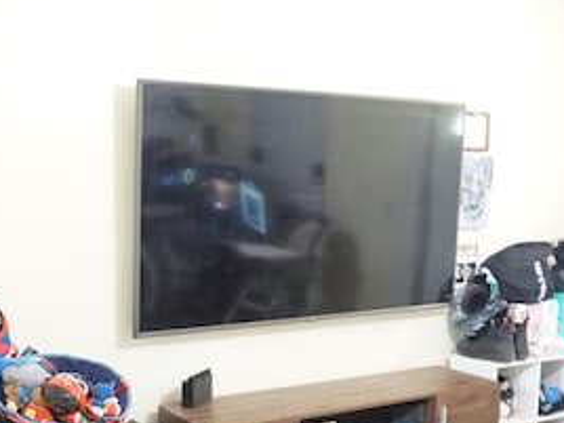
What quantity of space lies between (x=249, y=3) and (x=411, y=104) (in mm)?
831

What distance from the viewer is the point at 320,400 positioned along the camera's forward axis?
3.51 metres

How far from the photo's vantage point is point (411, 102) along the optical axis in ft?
12.8

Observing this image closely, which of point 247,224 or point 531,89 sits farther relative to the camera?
point 531,89

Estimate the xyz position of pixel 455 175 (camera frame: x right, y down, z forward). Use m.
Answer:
(0.78, -0.16, 4.12)

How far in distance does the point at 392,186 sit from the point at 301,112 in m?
0.57

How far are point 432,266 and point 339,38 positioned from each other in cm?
109

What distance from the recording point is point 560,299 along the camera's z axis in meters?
4.34

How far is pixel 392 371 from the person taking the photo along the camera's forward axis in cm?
408

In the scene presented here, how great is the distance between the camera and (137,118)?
3199 millimetres

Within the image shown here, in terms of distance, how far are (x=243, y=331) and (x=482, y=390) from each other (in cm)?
109

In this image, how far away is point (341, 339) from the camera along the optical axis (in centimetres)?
392

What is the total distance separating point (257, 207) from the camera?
11.5 ft

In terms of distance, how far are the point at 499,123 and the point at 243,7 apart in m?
1.50

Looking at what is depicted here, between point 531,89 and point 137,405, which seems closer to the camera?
point 137,405

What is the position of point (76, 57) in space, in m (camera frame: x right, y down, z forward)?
(-0.73, -0.54, 3.21)

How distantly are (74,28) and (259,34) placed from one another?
78cm

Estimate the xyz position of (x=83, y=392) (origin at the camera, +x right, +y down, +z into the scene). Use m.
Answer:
(-0.61, 0.56, 2.72)

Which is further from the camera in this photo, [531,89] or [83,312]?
[531,89]

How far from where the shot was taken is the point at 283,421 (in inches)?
127

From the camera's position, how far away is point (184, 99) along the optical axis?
3.31 m
